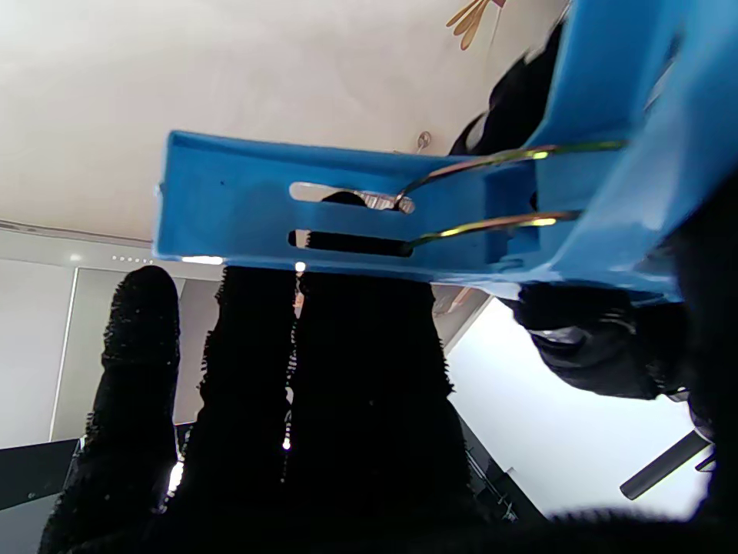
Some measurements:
Prompt: What depth does the camera see point (93, 154) at?
Response: Point (93, 154) sits about 523 millimetres away.

Prompt: What depth does the camera see point (50, 167) at?
Response: Point (50, 167) sits about 506 millimetres away.

Prompt: What depth does the camera see point (22, 402) at?
Response: Point (22, 402) sits about 684 millimetres away.

Prompt: What depth does the camera see point (419, 120) at?
Response: Point (419, 120) sits about 742 millimetres away.

Prompt: What depth does the camera see point (314, 161) at?
Response: Point (314, 161) sits about 93 millimetres away.

